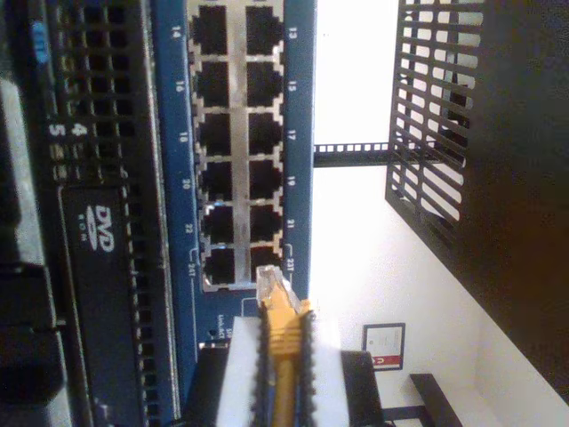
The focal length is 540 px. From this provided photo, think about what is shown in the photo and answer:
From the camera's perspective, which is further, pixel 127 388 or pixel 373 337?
pixel 373 337

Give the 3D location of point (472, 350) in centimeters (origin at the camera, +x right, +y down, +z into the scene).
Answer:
(144.0, 110.9, 433.2)

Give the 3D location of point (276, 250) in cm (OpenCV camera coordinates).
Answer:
(-0.5, 1.2, 17.2)

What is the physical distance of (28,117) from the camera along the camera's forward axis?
0.448ft

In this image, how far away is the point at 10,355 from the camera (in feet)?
0.52

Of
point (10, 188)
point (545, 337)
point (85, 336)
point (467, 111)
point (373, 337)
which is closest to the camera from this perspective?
point (10, 188)

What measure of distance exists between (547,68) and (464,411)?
4.54 meters

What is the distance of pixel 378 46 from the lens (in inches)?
75.63

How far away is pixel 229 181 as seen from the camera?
0.530 ft

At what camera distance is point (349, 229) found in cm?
361.0

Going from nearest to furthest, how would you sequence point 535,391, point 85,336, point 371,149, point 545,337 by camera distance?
point 85,336, point 545,337, point 371,149, point 535,391

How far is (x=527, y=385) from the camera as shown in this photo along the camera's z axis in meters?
3.58

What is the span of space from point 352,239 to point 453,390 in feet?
5.72

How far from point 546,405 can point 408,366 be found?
111.4 cm

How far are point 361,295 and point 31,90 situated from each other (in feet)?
12.66

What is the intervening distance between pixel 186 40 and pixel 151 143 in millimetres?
29

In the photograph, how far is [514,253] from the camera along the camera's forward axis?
0.34 m

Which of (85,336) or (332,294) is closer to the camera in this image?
(85,336)

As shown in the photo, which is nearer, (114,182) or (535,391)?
(114,182)

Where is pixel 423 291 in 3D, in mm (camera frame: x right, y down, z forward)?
(979, 591, 4015)

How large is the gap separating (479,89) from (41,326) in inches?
12.84

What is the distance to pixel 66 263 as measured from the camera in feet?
0.50

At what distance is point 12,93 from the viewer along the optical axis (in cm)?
13.2
